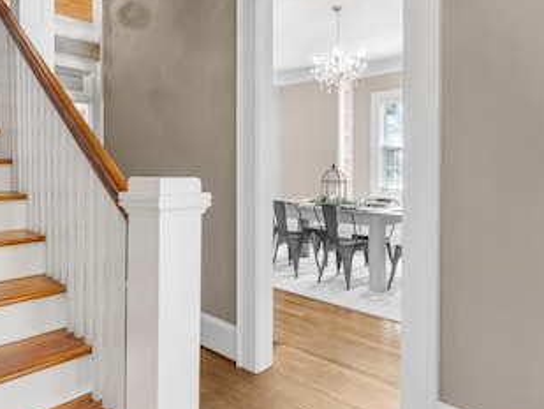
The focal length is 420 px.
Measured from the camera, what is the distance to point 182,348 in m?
1.34

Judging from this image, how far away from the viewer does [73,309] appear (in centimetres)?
171

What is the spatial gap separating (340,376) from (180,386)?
152cm

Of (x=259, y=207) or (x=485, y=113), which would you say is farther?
(x=259, y=207)

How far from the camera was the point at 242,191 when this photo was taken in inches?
103

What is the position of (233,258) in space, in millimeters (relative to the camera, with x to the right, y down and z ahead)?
(-279, 328, 2751)

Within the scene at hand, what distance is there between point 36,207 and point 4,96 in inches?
30.1

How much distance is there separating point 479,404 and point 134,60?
3134mm

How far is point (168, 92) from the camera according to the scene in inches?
121

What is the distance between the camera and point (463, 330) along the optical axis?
75.1 inches

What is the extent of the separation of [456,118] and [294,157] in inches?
253

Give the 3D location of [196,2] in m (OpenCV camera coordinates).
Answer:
(-0.55, -1.42, 2.78)

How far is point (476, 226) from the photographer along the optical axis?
6.02ft

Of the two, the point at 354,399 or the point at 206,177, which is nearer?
the point at 354,399

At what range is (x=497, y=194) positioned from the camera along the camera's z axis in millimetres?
1771

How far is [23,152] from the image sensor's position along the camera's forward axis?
2.03 metres

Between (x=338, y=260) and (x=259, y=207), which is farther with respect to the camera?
(x=338, y=260)

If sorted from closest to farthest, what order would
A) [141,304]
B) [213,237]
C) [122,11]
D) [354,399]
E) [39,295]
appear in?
[141,304] → [39,295] → [354,399] → [213,237] → [122,11]

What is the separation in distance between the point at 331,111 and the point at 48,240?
20.7 feet

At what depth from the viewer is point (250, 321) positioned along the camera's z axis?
2.65m

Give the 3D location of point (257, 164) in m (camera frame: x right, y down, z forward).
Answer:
(-0.11, -0.26, 2.58)

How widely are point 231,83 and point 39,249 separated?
1498mm

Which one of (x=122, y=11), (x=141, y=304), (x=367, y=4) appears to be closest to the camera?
(x=141, y=304)
